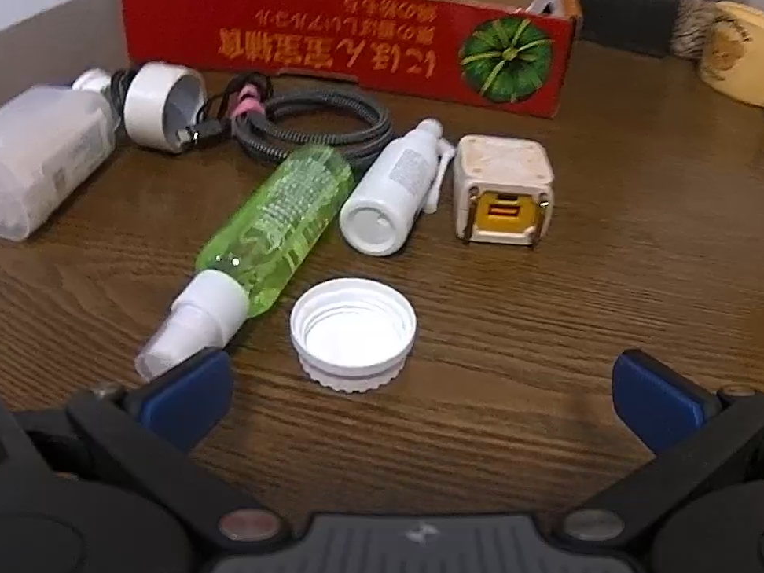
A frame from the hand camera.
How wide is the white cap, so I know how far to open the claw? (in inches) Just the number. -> 1.6
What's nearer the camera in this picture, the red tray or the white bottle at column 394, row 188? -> white bottle
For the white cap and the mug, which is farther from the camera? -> mug
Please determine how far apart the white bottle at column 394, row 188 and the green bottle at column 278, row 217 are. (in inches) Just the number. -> 2.0
